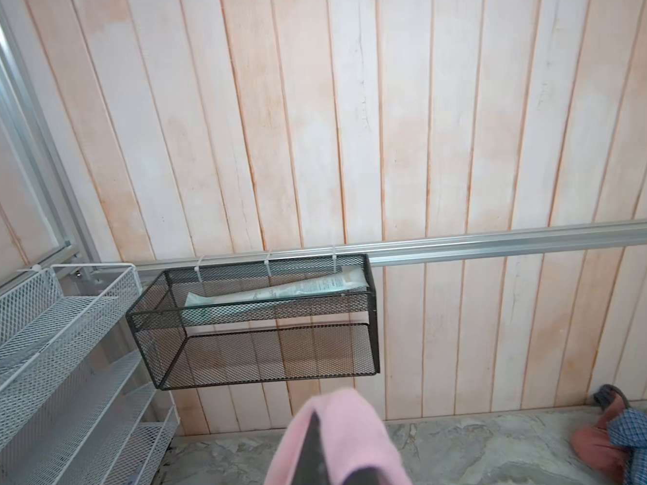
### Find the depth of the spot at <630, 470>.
Around 18.5 inches.

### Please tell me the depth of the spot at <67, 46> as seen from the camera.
The spot at <67, 46> sits about 17.7 inches away.

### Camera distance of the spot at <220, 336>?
The spot at <220, 336> sits about 24.9 inches away.

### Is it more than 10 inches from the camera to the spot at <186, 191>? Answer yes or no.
yes

